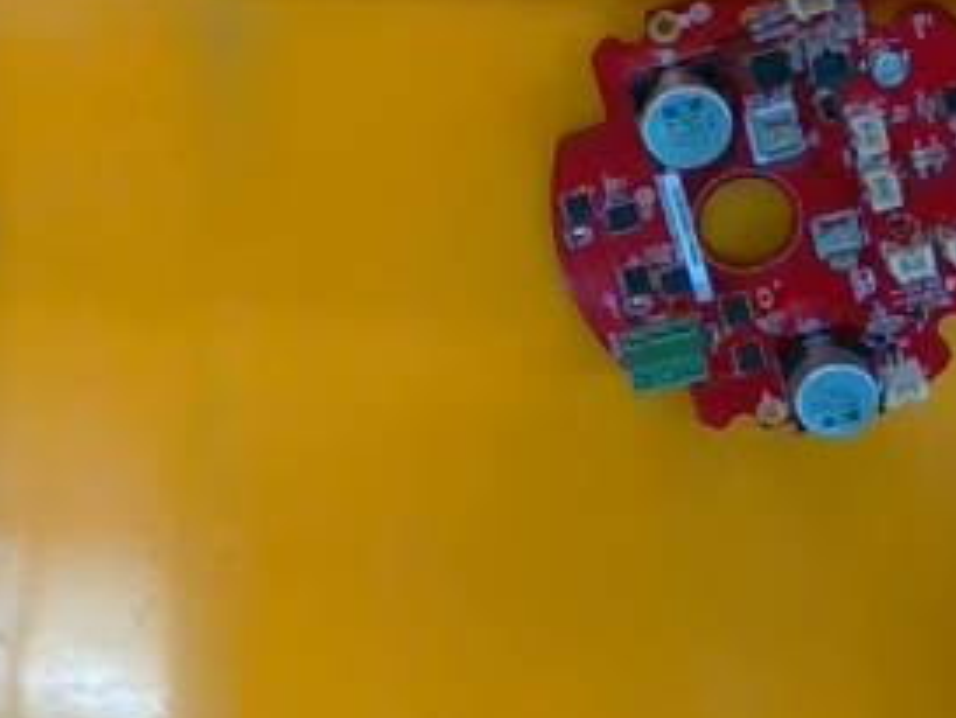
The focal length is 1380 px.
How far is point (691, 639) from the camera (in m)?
0.31
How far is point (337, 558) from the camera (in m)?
0.30
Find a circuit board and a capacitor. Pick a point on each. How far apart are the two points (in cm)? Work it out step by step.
Circuit board: at (901, 176), depth ≈ 26.1 cm
Capacitor: at (681, 117), depth ≈ 24.8 cm
Offset across the image ≈ 4.6 cm
Depth offset = 26.1 − 24.8 = 1.3 cm
Total distance = √(offset across the image² + depth offset²) = √(4.6² + 1.3²) = 4.8 cm
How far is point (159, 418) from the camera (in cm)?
28.9
